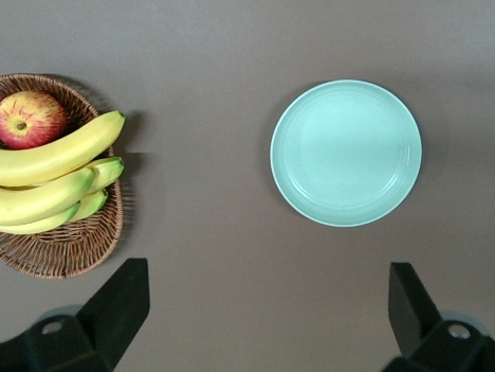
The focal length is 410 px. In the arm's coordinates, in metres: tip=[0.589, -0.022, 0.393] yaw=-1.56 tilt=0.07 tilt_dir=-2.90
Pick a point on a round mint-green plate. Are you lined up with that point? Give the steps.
Round mint-green plate: at (347, 139)
Going straight down, the gripper lands at: (283, 133)
Error right in the image ≈ 0.087 m
Error up in the image ≈ -0.011 m
Image right, in the arm's axes = (cos(yaw), sin(yaw)) = (cos(-1.56), sin(-1.56)) = (0.011, -1.000)
Image up, in the arm's axes = (-sin(yaw), cos(yaw)) = (1.000, 0.011)
Move = error right × image right + error up × image up = 0.087 × (0.011, -1.000) + (-0.011) × (1.000, 0.011) = (-0.010, -0.087) m
New position = tip + move = (0.589, -0.022) + (-0.010, -0.087) = (0.579, -0.109) m
Distance to move = √((-0.010)² + (-0.087)²) = 0.088 m
Lined up (within 0.02 m)? 0.088 ≥ 0.02, so no
